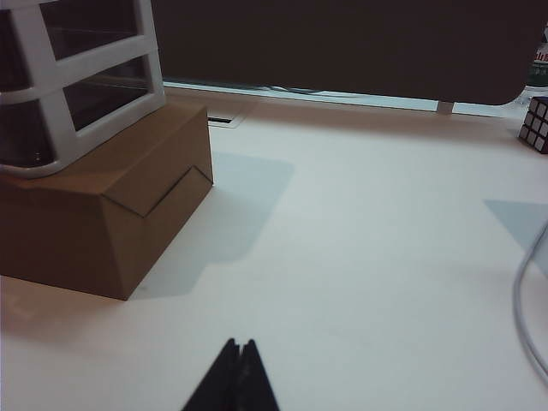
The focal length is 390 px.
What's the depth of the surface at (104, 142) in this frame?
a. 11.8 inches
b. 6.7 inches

a.

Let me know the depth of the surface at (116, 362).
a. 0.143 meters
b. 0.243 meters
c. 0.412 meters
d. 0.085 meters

b.

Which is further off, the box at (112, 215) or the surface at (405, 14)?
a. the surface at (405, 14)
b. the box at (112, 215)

a.

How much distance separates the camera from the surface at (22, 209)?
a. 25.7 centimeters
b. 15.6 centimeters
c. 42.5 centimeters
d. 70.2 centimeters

a.

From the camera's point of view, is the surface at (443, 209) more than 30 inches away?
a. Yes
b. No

b.

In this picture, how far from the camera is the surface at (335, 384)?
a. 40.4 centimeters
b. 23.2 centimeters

b.

